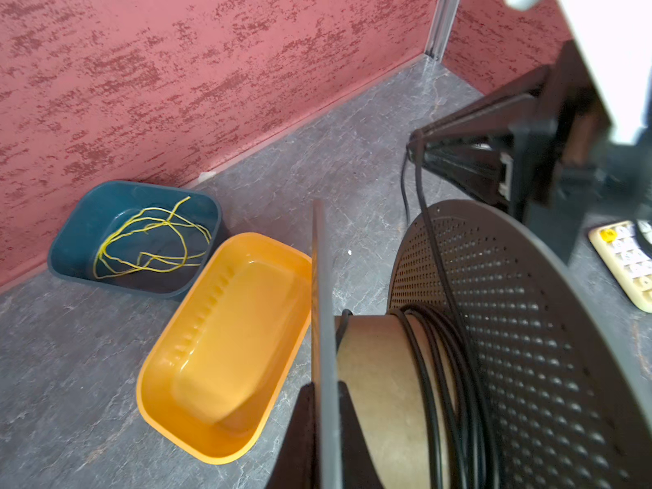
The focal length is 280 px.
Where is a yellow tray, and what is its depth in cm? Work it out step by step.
Position in the image: (217, 365)
Edge pixels: (171, 317), (287, 373)
Size in pixels = √((287 - 171)² + (373 - 317)²) = 129 px
Real size ≈ 16.5 cm
Distance from the camera = focal length × real size / size in pixels = 280 × 16.5 / 129 = 35.8 cm
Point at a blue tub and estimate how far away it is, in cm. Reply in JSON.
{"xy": [116, 199], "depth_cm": 47.5}
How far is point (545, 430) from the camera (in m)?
0.078
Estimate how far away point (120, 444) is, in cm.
35.7
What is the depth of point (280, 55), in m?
0.483
